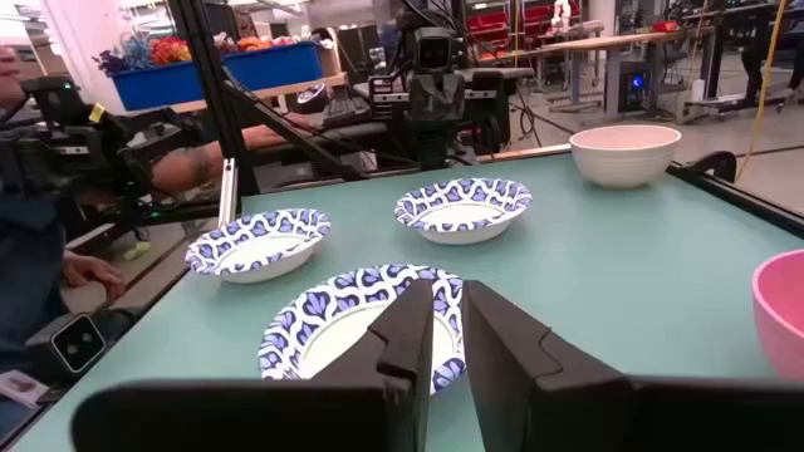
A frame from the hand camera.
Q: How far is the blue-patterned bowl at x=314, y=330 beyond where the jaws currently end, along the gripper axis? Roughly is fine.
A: The remaining forward travel before the fingers are even with the blue-patterned bowl at x=314, y=330 is 22 cm.
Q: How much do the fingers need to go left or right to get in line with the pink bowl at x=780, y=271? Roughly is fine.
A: The lateral move that lines the hand up with the pink bowl at x=780, y=271 is 23 cm to the right.
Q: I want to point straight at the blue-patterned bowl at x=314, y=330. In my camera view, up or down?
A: To point right at the blue-patterned bowl at x=314, y=330, the image-frame shift for the gripper is down.
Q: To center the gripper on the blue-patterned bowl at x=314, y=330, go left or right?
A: From the hand's current position, the blue-patterned bowl at x=314, y=330 is to the left.
